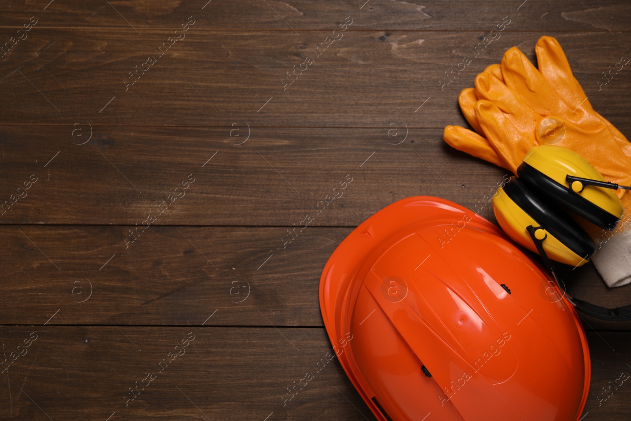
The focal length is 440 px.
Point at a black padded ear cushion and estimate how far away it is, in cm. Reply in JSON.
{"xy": [564, 196], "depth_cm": 37.2}
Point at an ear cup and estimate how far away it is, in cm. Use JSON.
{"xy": [558, 190], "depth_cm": 37.3}
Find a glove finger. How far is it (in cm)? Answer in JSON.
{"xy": [531, 85], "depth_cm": 43.6}
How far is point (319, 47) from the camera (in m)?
0.467
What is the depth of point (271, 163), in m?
0.459
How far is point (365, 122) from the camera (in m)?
0.460
